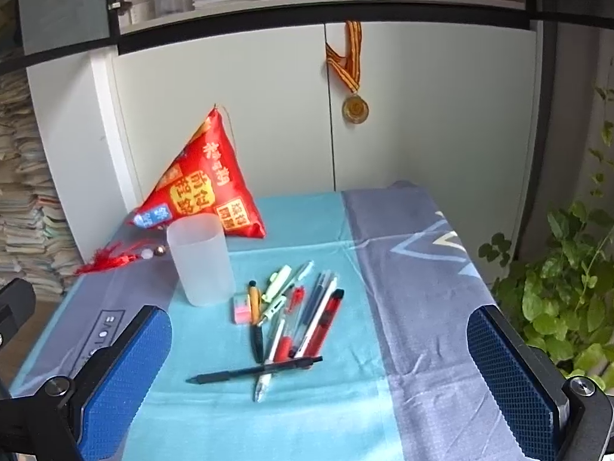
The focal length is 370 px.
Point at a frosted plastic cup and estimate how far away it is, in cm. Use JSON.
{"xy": [200, 260], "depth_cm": 39.8}
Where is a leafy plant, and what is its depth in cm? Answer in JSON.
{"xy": [593, 296], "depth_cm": 50.9}
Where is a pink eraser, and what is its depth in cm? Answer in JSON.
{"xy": [241, 308], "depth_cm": 41.4}
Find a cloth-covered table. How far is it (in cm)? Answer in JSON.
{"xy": [276, 452], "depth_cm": 25.9}
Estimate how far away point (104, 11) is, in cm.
68.8
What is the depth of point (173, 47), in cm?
74.8
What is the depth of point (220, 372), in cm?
33.1
